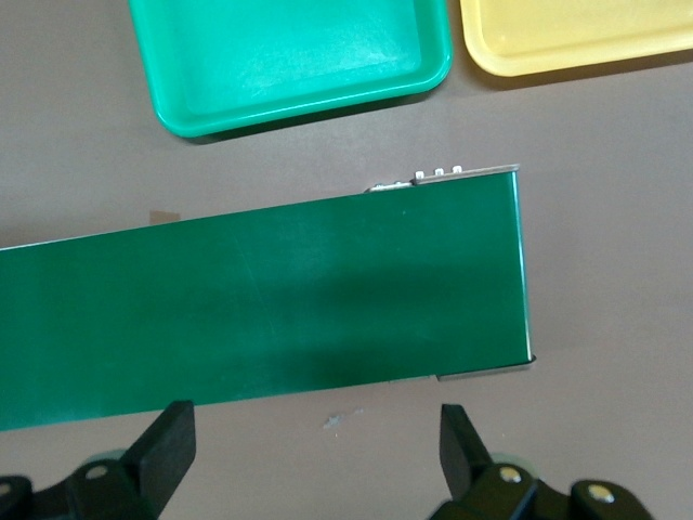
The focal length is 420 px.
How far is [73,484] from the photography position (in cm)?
10.2

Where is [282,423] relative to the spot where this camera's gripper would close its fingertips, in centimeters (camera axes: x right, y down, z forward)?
(-5.6, 10.1, 25.4)

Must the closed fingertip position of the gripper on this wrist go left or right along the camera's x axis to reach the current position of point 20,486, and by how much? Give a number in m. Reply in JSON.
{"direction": "left", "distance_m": 0.069}

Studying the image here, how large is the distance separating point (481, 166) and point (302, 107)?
165mm

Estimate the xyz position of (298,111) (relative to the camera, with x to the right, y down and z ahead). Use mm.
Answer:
(-42, -126, 348)

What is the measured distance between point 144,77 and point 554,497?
1.378 feet

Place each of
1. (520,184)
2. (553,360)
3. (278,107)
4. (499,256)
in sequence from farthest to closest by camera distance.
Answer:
(553,360)
(520,184)
(278,107)
(499,256)

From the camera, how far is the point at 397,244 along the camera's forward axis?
318mm

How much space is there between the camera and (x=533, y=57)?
33.7 cm

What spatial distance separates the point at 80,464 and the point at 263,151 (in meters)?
0.370

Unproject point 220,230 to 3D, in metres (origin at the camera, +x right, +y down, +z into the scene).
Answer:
(-0.098, -0.024, 0.319)

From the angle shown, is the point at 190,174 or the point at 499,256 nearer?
the point at 499,256

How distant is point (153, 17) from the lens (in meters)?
0.350

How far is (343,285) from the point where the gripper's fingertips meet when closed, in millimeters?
165

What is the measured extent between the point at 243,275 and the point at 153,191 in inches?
5.51

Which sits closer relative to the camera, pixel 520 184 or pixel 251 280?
pixel 251 280

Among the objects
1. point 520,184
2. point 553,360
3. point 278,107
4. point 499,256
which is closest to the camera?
point 499,256

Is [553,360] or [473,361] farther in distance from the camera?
[553,360]

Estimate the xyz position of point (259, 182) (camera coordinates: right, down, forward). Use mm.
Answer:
(-82, -72, 382)

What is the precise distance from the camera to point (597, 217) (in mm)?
379

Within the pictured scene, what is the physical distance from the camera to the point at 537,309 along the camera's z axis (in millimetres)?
393

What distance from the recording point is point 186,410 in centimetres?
14.3

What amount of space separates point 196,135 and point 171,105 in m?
0.035

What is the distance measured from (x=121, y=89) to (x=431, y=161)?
286 mm

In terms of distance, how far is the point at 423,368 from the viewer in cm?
33.1

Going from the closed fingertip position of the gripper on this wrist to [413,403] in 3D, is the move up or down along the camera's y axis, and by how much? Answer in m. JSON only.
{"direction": "down", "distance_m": 0.080}

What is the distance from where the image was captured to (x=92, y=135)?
38.0 centimetres
